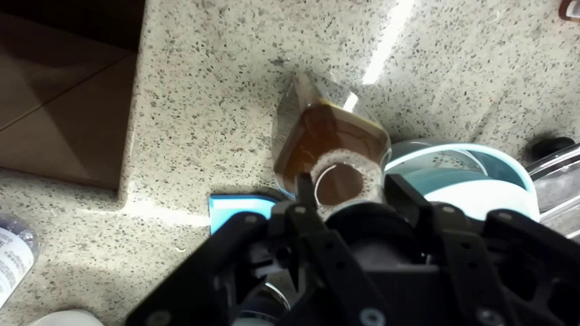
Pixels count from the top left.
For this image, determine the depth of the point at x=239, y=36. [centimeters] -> 30.0 centimeters
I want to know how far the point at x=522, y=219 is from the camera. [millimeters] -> 119 millimeters
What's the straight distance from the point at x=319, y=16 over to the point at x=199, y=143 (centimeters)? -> 17.0 centimeters
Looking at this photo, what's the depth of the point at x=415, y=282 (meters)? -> 0.092 meters
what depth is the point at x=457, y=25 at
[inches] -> 12.6 inches
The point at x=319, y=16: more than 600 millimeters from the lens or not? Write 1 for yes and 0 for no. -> 0
